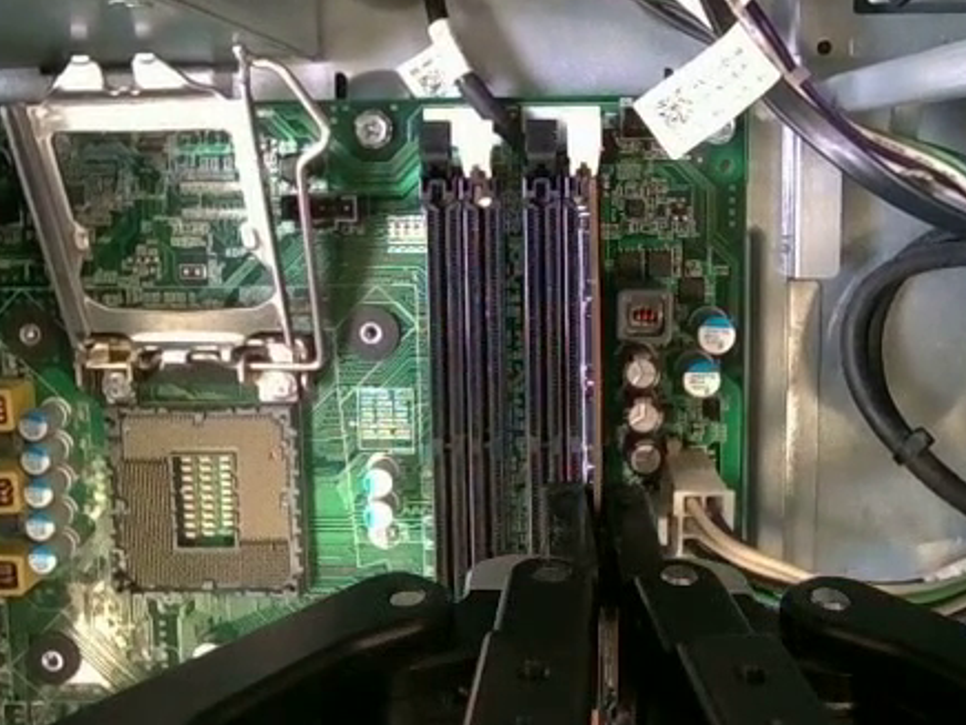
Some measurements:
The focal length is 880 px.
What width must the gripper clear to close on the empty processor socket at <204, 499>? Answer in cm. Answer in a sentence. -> The real width of the empty processor socket at <204, 499> is roughly 3.8 cm.
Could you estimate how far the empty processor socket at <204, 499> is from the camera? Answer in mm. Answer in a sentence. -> The empty processor socket at <204, 499> lies at roughly 192 mm from the camera.
